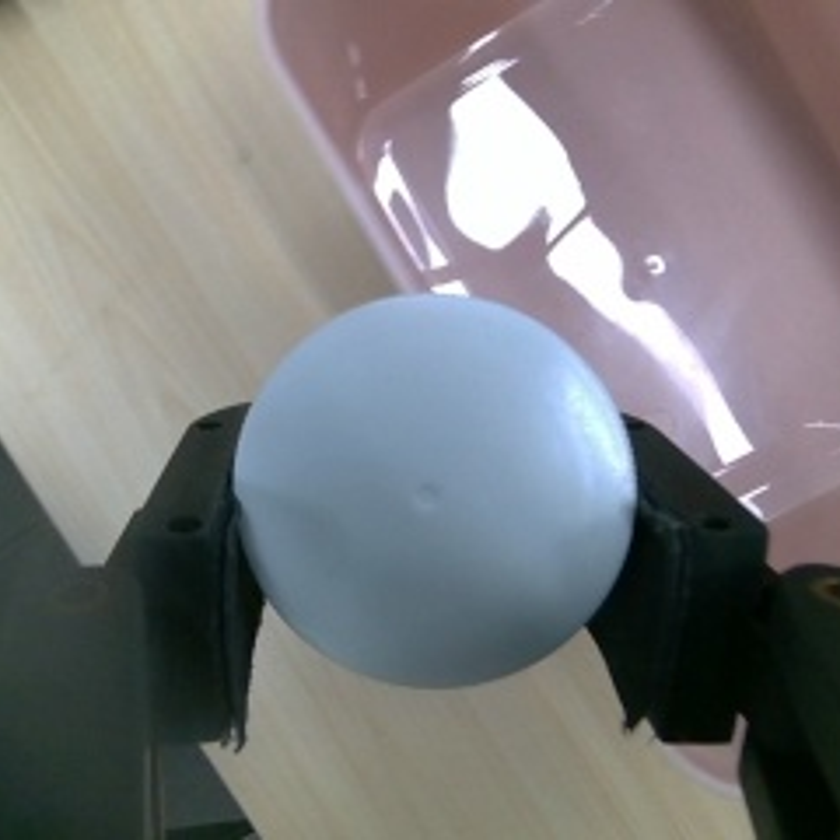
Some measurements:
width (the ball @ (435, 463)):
43 mm
